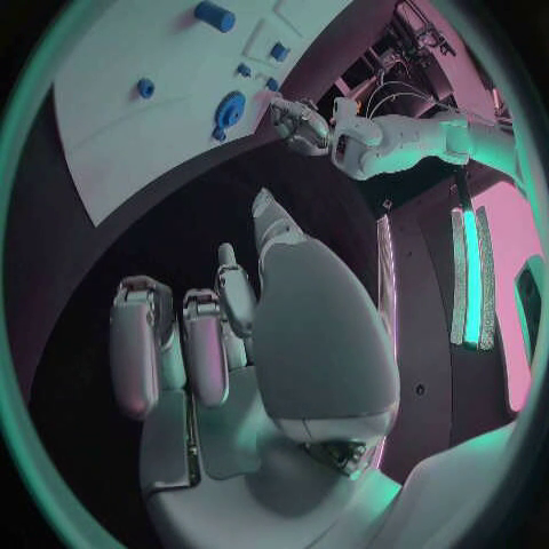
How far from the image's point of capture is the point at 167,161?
0.181 meters

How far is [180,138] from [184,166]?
0.077 metres

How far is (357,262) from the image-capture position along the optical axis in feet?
4.503

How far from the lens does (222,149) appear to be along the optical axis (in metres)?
0.305

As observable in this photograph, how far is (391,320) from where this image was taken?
3.968 feet

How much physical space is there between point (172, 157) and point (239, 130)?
17.2cm

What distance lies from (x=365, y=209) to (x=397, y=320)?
1362 mm

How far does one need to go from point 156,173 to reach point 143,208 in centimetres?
6.8

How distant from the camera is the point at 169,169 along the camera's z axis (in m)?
0.200

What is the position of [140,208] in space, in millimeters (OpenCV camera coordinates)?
(-222, -89, 199)

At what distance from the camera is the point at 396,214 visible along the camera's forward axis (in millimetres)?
1852

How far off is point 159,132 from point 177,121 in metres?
0.028

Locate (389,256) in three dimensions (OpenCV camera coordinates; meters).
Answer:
(1.524, -0.176, 1.620)

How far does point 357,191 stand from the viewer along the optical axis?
1924 millimetres

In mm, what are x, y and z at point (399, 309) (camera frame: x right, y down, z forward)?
(1282, 281, 1192)

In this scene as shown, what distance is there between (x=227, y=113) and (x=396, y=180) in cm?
270.9

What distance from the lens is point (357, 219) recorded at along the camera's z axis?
1.634 metres

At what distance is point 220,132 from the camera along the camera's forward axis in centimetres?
21.9
